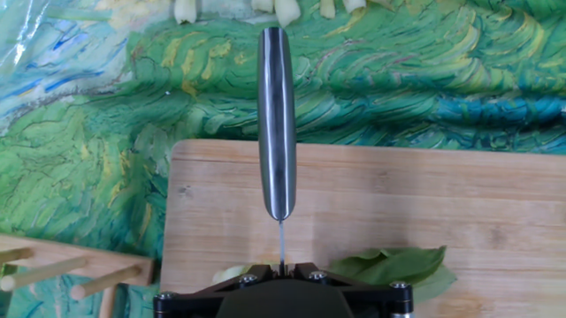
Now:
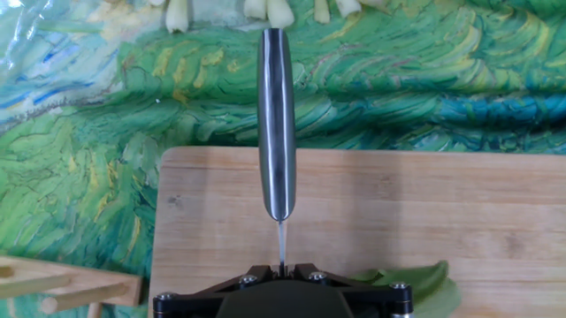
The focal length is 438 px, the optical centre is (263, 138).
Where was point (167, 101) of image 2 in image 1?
[177, 93]
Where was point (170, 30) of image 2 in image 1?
[178, 21]
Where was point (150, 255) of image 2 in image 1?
[161, 240]
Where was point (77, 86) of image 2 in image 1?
[87, 74]
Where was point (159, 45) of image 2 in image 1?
[168, 36]
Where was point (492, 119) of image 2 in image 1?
[485, 119]
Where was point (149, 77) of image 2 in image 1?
[159, 67]
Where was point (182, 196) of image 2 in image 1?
[192, 186]
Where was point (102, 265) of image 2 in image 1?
[115, 247]
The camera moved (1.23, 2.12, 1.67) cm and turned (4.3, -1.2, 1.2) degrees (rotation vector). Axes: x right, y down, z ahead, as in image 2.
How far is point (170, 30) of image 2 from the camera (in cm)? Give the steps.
Match in image 1: (178, 21)
Lens distortion: small
Without the rotation = (178, 21) rotated by (-4.3, 1.2, -1.2) degrees = (187, 58)
Disparity in y = 58 - 30 = 28 px
Pixels from centre = 58 - 138 = -80 px
Depth = (focal length * move down - pixels from centre * move ahead) / disparity = (438 * 2.12 - (-80) * 1.67) / 28 = (928.56 - (-133.6)) / 28 = 1062.16 / 28 = 37.9 cm
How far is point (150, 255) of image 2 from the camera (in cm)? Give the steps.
Match in image 1: (161, 240)
Lens distortion: small
Without the rotation = (161, 240) rotated by (-4.3, 1.2, -1.2) degrees = (171, 277)
Disparity in y = 277 - 255 = 22 px
Pixels from centre = 277 - 138 = 139 px
Depth = (focal length * move down - pixels from centre * move ahead) / disparity = (438 * 2.12 - 139 * 1.67) / 22 = (928.56 - 232.13) / 22 = 696.43 / 22 = 31.7 cm
